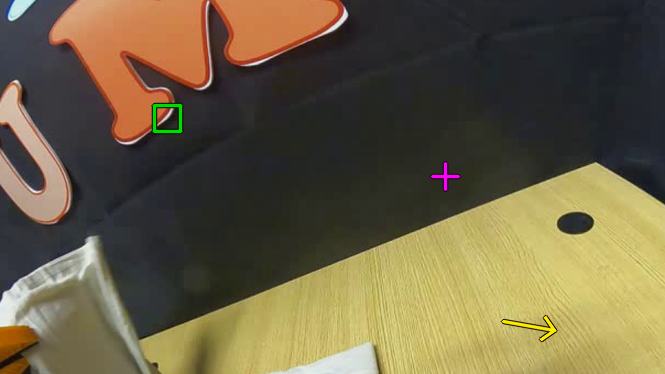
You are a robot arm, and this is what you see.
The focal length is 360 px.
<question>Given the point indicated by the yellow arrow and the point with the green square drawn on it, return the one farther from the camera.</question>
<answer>the point with the green square drawn on it</answer>
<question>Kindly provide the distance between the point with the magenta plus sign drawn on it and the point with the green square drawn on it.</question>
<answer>402 millimetres</answer>
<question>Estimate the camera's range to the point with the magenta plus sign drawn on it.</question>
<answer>496 millimetres</answer>
